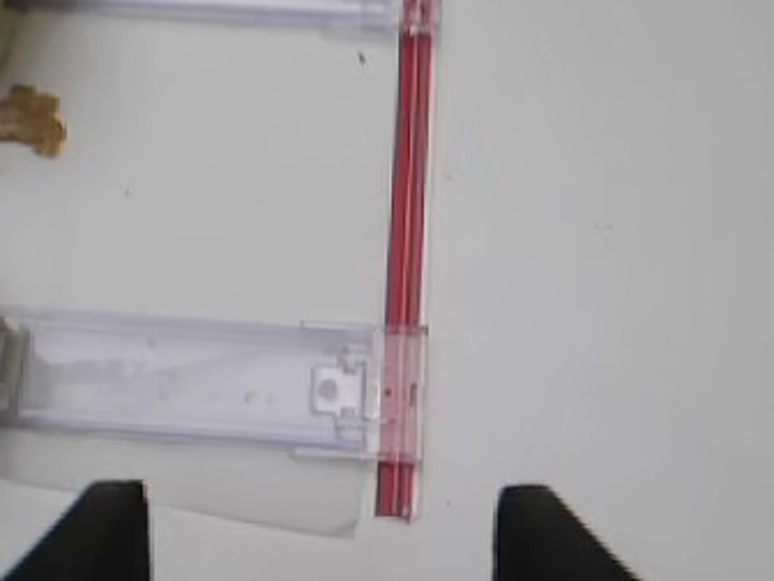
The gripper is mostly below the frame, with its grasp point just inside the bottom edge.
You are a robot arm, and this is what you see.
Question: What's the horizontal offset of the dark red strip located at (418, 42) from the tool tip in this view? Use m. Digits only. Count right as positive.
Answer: 0.031

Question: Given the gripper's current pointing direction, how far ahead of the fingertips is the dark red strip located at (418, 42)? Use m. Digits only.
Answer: 0.255

